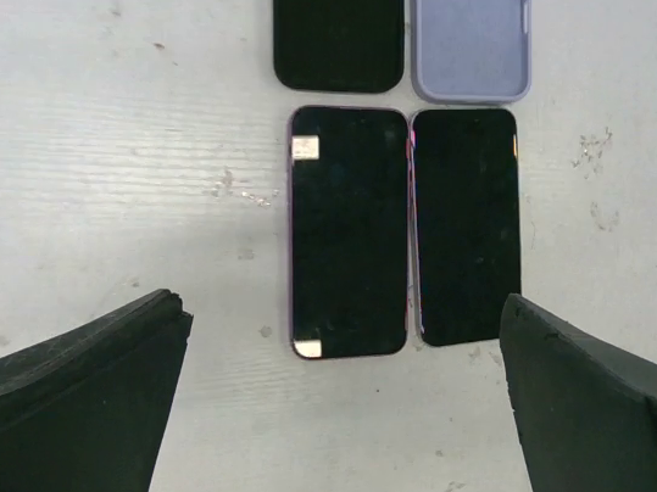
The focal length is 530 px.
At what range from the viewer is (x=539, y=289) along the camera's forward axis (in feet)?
1.130

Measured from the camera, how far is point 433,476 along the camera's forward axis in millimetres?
337

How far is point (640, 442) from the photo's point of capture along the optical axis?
7.1cm

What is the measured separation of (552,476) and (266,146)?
0.781 feet

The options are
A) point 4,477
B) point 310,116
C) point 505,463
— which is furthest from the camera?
point 505,463

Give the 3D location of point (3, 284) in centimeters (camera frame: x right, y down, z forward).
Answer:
(-16.8, 2.0, 28.1)

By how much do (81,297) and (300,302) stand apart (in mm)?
118

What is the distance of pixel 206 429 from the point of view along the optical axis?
30.7 centimetres

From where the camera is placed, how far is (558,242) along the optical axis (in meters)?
0.345

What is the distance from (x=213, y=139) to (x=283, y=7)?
0.274 ft

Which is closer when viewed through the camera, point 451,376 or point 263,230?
point 263,230

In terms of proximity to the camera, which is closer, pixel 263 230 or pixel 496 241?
pixel 263 230

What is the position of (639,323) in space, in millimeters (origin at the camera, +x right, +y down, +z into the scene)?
(222, 55, 362)

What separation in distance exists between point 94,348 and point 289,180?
0.684 ft

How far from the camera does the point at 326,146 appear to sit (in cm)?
30.2

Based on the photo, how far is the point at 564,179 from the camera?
344mm

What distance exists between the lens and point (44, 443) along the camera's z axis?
0.285 ft

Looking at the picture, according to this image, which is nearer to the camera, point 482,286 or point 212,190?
point 212,190

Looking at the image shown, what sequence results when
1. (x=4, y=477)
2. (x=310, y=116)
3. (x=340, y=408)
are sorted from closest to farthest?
(x=4, y=477)
(x=310, y=116)
(x=340, y=408)

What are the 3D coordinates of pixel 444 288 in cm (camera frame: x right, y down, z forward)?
(7.2, 2.6, 32.3)

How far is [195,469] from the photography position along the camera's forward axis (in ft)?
1.006

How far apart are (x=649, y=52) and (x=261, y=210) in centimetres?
28.8
